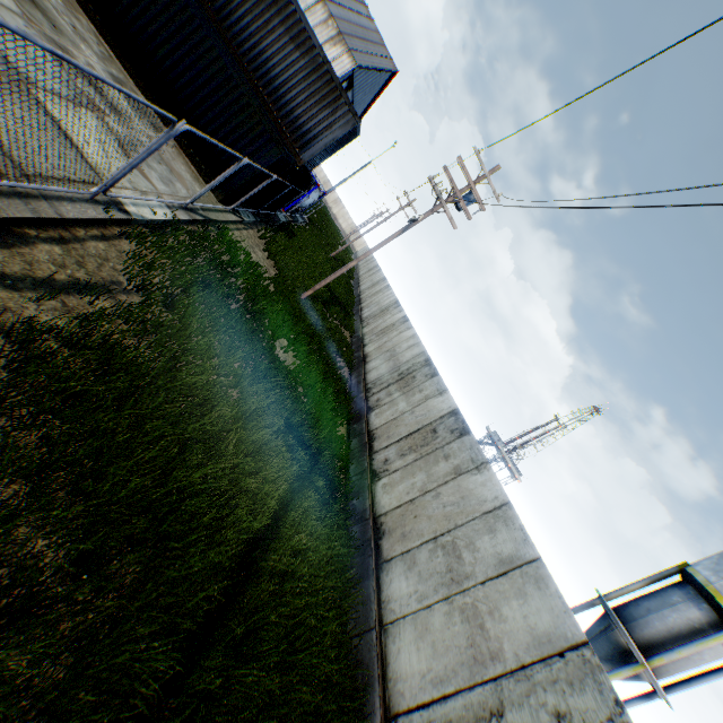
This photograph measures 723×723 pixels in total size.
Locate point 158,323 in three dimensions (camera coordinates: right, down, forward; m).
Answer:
(-3.64, -0.68, 6.48)

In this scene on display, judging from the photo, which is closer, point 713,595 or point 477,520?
point 477,520

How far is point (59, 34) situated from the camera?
28.8 ft

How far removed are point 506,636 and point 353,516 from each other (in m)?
4.39

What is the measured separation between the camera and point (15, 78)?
6.35m

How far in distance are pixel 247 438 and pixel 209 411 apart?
899mm

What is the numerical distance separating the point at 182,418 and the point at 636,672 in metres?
25.0

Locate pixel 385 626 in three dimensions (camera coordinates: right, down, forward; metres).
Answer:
(0.41, 4.50, 6.14)

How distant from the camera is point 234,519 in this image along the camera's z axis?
5.18 metres

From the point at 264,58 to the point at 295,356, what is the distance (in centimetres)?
1144

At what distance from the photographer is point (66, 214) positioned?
18.7ft

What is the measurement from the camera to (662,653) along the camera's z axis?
16953 millimetres

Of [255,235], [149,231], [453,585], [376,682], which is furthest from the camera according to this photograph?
[255,235]

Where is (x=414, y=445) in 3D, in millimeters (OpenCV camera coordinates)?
(1437, 2303, 9891)

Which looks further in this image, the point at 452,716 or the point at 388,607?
the point at 388,607

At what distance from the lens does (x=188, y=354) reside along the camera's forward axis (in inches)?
240

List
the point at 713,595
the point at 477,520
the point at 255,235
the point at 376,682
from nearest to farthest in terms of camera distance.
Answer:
the point at 376,682 → the point at 477,520 → the point at 255,235 → the point at 713,595

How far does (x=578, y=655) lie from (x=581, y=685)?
30cm

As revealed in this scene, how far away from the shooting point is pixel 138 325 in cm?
571

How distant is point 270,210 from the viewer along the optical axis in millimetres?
20516

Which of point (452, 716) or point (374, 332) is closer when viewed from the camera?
point (452, 716)

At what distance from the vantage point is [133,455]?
13.8 feet

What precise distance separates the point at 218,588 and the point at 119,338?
142 inches
